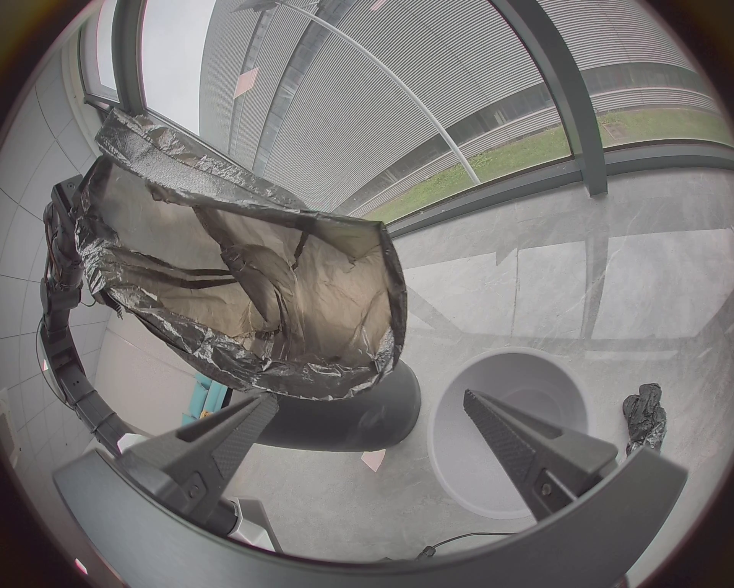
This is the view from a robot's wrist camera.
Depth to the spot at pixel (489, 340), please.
18.7 inches

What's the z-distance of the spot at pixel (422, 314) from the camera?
27.8 inches

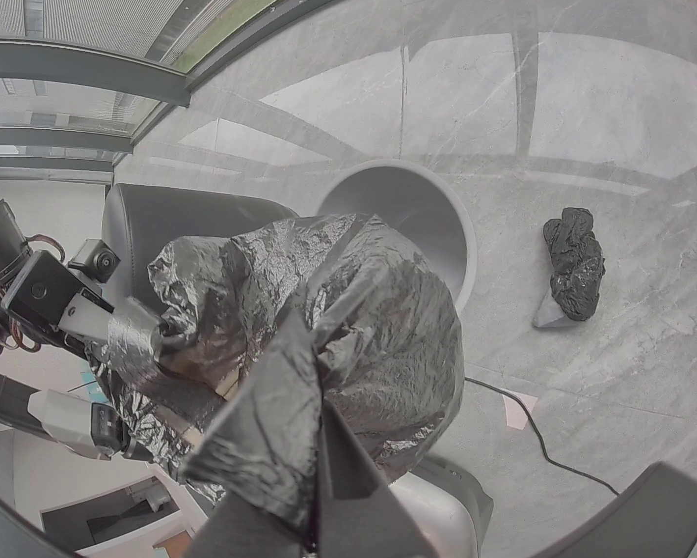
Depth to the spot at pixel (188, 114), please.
39.8 inches

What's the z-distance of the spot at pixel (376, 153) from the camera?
21.1 inches

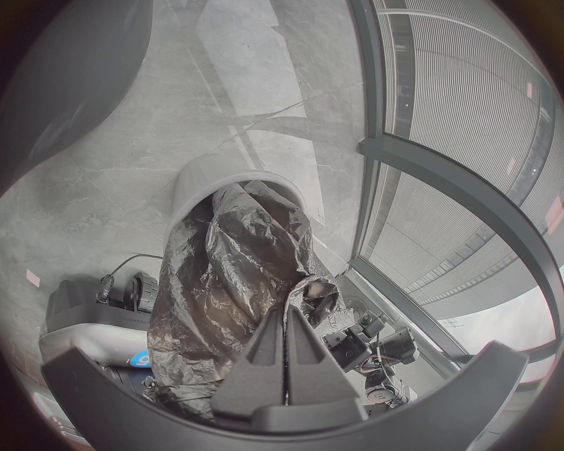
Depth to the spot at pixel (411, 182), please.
25.7 inches

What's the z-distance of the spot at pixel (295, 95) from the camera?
13.6 inches

